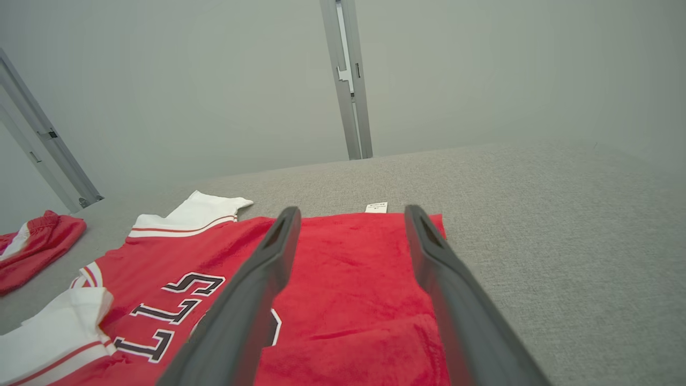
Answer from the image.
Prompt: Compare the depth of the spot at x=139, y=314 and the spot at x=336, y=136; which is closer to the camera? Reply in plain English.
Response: In the depth comparison of the spot at x=139, y=314 and the spot at x=336, y=136, the closer one is the spot at x=139, y=314.

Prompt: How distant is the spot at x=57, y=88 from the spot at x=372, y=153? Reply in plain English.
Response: distance from the spot at x=372, y=153 to the spot at x=57, y=88 is roughly 990 millimetres

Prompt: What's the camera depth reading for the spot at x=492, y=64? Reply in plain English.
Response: The spot at x=492, y=64 has a depth from the camera of 650 millimetres.

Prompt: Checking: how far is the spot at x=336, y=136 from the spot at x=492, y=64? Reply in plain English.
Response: Going straight from the spot at x=336, y=136 to the spot at x=492, y=64 covers 438 millimetres.

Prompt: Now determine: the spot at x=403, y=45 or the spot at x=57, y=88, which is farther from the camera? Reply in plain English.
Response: From the camera's viewpoint, the farther of the spot at x=403, y=45 and the spot at x=57, y=88 is the spot at x=57, y=88.

